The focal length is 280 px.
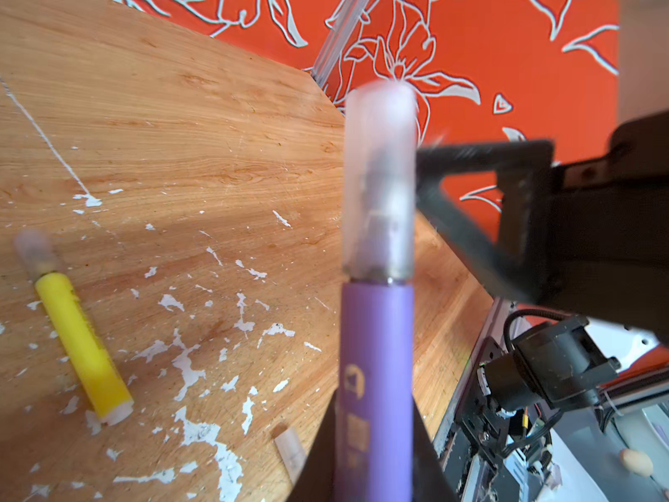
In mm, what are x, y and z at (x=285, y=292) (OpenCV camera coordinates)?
(-49, 40, 307)

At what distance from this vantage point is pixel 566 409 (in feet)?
0.98

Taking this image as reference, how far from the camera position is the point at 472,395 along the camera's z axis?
357 mm

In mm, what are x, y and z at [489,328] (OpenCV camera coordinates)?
(288, 133, 493)

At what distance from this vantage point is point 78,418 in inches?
7.21

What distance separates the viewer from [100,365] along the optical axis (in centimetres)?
19.0

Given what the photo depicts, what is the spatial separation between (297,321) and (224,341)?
7.1 cm

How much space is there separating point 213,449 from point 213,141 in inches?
12.84

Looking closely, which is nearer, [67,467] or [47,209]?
[67,467]

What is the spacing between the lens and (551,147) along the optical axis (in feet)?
0.36

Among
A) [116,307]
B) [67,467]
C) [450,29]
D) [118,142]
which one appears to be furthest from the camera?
[450,29]

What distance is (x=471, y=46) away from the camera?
0.56 metres

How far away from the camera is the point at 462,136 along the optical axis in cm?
61.8

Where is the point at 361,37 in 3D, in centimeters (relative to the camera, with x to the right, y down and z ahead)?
(7.4, -52.5, 71.8)

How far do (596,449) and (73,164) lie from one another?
0.81 meters

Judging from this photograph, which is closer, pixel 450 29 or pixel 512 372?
pixel 512 372

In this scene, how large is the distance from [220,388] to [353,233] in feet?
0.72

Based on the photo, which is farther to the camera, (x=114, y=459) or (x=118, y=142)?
(x=118, y=142)

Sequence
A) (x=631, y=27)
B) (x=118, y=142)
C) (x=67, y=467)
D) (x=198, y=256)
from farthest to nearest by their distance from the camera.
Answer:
(x=118, y=142)
(x=198, y=256)
(x=67, y=467)
(x=631, y=27)

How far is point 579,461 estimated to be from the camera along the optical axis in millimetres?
409

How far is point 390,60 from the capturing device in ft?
2.24

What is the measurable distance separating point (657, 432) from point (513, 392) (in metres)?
0.47

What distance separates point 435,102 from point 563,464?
67.7 centimetres
